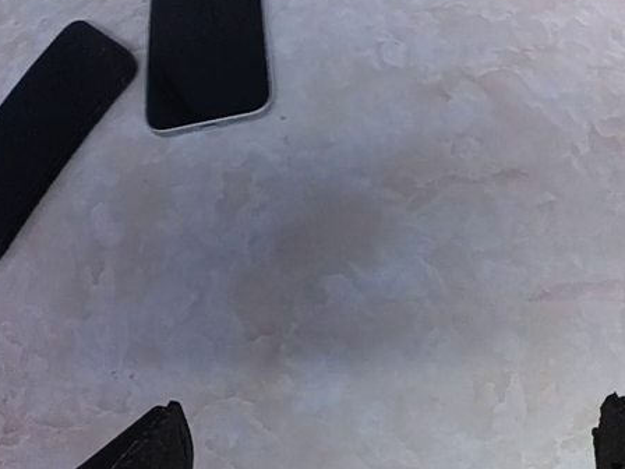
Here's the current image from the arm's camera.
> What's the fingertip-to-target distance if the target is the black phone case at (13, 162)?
About 258 millimeters.
